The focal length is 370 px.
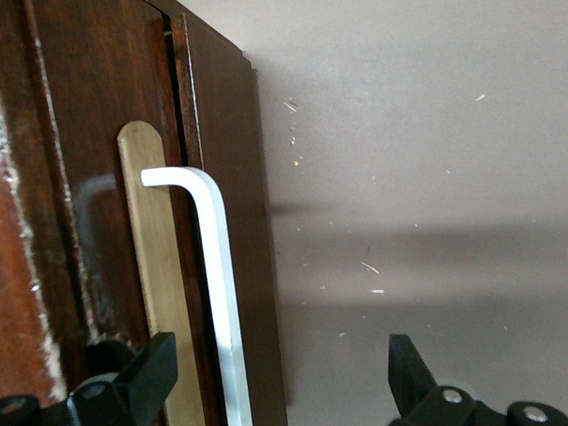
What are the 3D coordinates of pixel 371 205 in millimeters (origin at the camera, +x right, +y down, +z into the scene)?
(69, -6, 288)

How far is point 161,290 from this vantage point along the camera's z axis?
0.541 ft

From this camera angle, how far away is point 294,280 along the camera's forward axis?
12.38 inches

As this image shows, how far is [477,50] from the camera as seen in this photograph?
0.25 m

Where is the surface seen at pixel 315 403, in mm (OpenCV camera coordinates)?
(29, 176, 329)

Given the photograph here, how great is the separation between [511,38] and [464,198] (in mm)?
112

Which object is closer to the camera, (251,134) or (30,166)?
(30,166)

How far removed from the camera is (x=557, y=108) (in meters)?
0.25

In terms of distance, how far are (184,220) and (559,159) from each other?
0.25 metres

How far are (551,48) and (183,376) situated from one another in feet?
1.00

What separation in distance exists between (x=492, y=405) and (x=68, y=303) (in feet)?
1.05

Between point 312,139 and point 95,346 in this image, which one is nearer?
point 95,346

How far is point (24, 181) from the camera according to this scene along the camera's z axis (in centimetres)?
11.0

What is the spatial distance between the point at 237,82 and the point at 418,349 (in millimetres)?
254

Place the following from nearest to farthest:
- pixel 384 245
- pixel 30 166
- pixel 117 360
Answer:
1. pixel 30 166
2. pixel 117 360
3. pixel 384 245

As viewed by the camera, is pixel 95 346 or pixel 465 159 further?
pixel 465 159

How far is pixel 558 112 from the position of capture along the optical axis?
24.6cm

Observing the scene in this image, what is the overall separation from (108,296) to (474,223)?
0.820ft

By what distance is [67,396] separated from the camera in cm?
11.9

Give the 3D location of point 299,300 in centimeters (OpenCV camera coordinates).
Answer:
(1.3, 7.7, 31.7)

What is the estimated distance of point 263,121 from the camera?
0.30 m

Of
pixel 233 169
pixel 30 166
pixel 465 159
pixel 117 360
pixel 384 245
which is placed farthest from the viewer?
pixel 384 245

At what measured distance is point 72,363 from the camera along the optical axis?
121 millimetres
